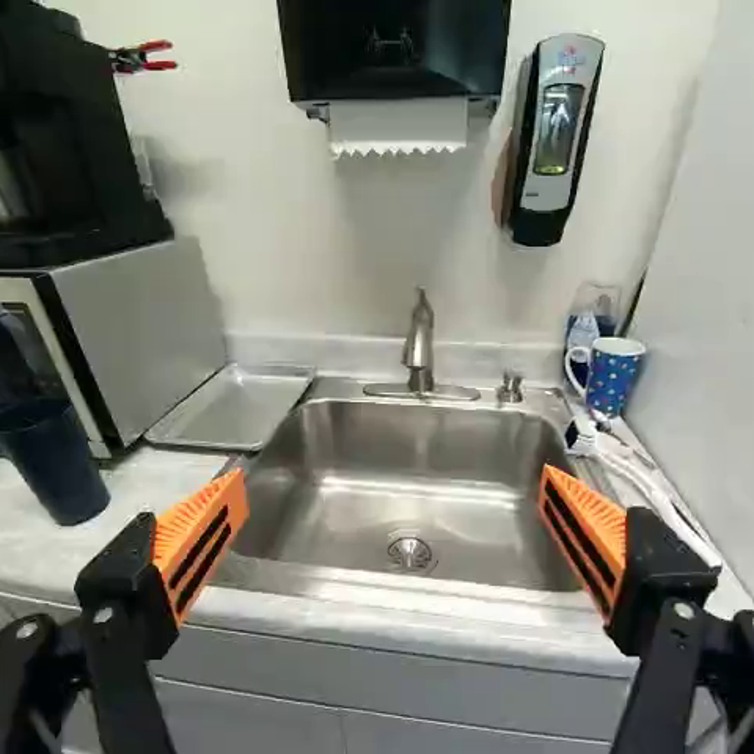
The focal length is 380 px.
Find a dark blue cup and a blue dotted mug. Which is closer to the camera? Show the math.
Dark blue cup: pixel (52, 457), depth ≈ 46.6 cm
Blue dotted mug: pixel (611, 373), depth ≈ 67.9 cm
Comparison: 46.6 < 67.9
Closer: dark blue cup
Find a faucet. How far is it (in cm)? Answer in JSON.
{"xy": [420, 338], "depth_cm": 76.1}
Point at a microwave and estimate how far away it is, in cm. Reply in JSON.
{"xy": [139, 338], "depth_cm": 63.6}
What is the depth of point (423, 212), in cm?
76.4
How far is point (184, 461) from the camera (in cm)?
63.9
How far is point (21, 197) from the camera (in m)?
0.579
